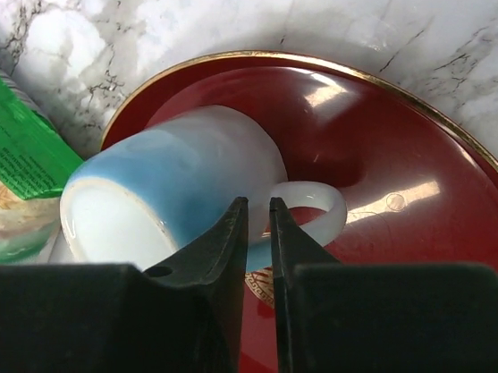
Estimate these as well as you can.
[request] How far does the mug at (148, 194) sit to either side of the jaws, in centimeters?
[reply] 4.2 centimeters to the left, roughly.
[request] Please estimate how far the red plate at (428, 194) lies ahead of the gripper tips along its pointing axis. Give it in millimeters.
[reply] That'd be 19 millimeters.
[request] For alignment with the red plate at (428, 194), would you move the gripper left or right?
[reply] From what I can see, right.
